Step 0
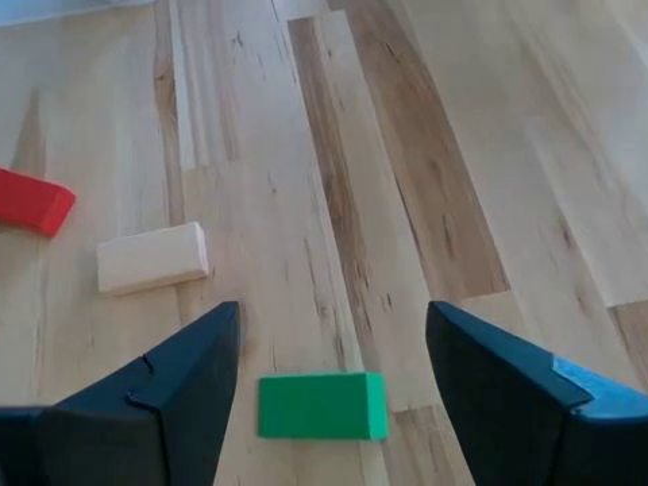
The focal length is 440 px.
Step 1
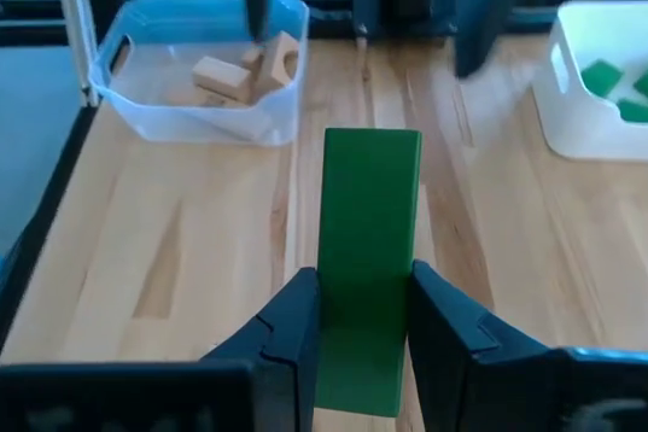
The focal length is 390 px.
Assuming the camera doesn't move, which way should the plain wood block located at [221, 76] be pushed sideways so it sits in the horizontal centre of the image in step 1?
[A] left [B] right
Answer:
[B] right
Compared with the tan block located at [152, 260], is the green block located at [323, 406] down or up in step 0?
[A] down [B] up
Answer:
[A] down
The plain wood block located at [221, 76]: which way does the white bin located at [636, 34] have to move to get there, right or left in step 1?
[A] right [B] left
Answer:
[B] left
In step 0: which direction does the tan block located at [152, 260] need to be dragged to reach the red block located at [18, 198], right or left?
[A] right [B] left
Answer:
[B] left
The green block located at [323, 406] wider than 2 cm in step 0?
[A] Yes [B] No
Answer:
[A] Yes
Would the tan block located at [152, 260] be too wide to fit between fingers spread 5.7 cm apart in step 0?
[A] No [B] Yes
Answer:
[A] No
